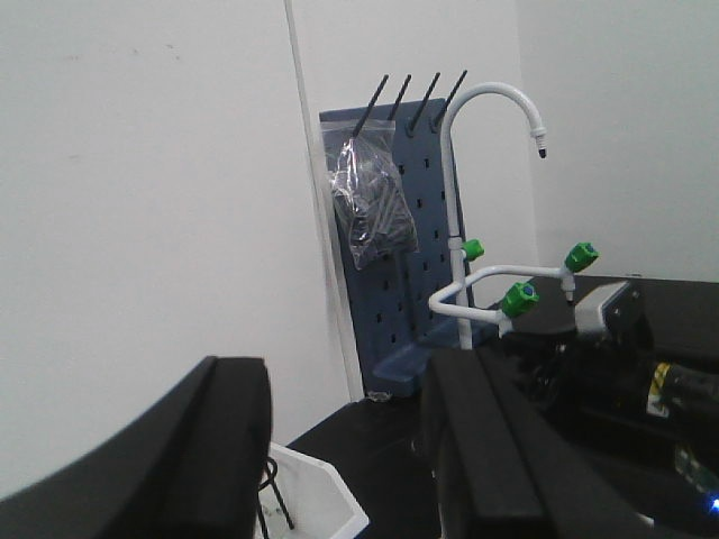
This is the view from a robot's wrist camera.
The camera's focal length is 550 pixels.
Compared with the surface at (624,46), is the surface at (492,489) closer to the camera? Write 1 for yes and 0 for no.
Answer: 1
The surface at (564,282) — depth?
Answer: 41.5 in
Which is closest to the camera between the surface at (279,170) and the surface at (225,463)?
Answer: the surface at (225,463)
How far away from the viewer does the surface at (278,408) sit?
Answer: 37.5 in
